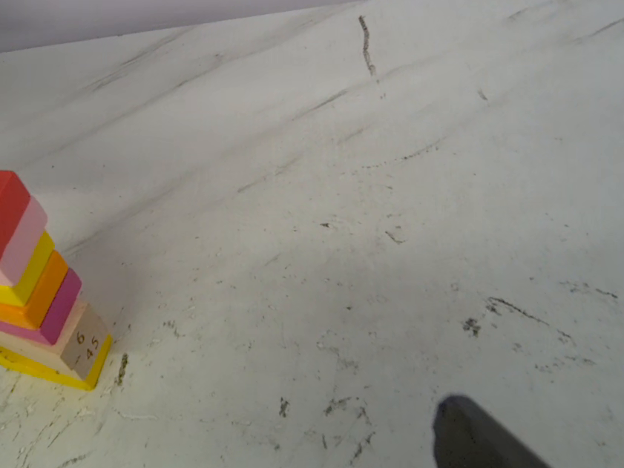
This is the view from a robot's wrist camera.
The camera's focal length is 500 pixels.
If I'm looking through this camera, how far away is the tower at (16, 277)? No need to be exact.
From where the picture was taken, the tower at (16, 277) is about 17 centimetres away.
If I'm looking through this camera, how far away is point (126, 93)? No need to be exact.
From where the picture was taken, point (126, 93) is about 38 centimetres away.
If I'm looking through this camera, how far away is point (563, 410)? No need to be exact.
From where the picture was taken, point (563, 410) is about 25 centimetres away.
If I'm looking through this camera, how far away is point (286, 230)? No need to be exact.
From where the picture was taken, point (286, 230) is about 30 centimetres away.
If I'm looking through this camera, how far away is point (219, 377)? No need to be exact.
From where the picture was taken, point (219, 377) is about 26 centimetres away.
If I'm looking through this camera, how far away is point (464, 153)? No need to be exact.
From where the picture was taken, point (464, 153) is about 33 centimetres away.
